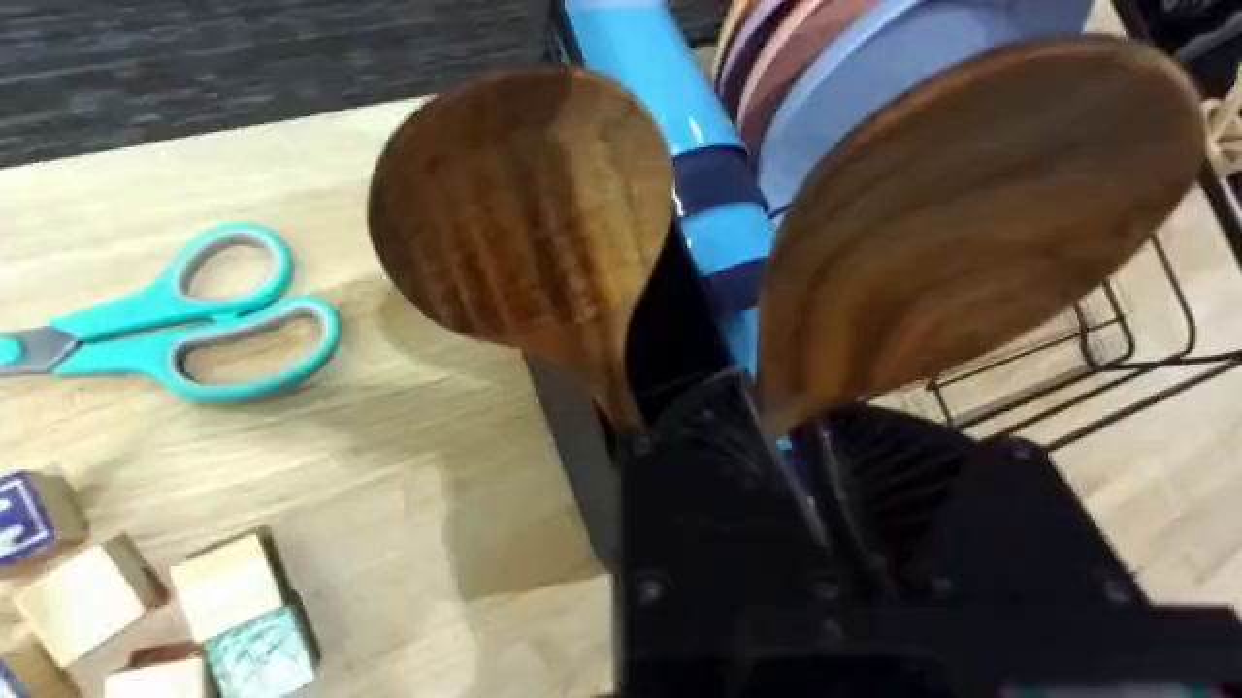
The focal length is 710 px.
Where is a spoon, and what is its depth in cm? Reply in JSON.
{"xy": [524, 177], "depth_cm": 15.3}
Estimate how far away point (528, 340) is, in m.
0.18
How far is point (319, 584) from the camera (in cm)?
30.0
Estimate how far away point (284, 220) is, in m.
0.34
